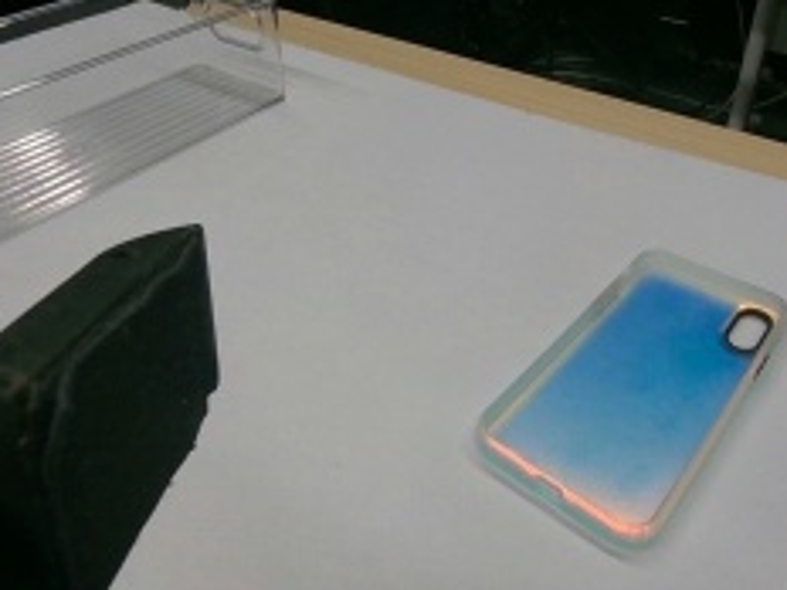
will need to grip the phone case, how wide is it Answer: ~75 millimetres.
